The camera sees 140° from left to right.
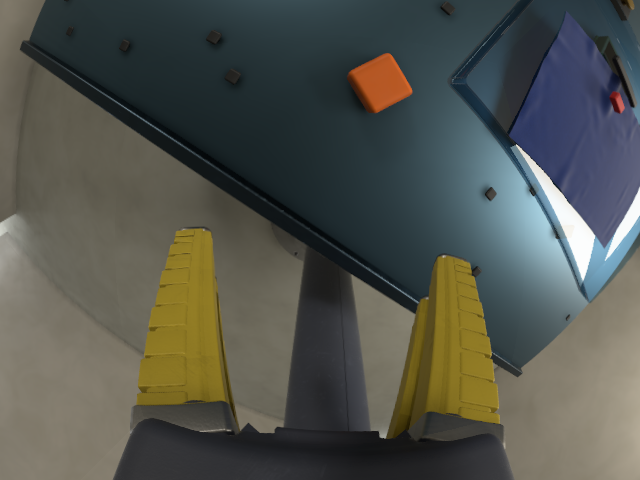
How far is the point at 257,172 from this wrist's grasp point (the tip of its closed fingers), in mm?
240

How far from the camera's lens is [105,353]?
5.315 ft

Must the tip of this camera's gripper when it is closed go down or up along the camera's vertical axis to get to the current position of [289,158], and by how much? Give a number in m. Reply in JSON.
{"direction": "up", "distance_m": 0.126}

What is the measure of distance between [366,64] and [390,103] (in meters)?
0.053

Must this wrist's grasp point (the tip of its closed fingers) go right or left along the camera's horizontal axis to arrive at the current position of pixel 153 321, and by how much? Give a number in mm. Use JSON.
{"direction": "left", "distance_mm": 54}

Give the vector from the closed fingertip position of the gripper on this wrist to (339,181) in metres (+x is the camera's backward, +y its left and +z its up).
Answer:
(-0.199, -0.025, 0.098)

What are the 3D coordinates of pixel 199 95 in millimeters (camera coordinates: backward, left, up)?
(-289, 163, 195)

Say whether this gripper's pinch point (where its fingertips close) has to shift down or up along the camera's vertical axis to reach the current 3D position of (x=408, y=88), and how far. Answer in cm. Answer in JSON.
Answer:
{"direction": "up", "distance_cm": 19.2}

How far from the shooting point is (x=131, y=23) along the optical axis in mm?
224

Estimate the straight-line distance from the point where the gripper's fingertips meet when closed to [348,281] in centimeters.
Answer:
55.3

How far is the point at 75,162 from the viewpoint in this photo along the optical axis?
3.624 feet

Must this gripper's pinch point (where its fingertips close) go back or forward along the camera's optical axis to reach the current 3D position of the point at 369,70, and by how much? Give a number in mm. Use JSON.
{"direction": "forward", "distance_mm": 100}

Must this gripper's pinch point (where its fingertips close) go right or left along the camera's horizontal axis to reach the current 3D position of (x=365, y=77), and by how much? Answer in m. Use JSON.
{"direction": "right", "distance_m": 0.049}

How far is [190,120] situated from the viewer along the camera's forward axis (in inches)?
12.00

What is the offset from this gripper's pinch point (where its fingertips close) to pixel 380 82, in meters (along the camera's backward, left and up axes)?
(-0.106, -0.066, 0.196)

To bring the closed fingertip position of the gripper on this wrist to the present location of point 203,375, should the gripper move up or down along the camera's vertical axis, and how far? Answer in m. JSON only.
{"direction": "down", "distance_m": 0.016}

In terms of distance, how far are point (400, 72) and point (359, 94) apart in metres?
0.056

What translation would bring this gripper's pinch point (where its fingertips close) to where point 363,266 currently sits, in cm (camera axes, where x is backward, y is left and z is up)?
(-23.6, -6.3, -2.0)

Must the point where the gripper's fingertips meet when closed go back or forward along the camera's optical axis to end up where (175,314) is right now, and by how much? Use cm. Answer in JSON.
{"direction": "back", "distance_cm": 7.3}

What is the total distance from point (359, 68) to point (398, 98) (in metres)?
0.056
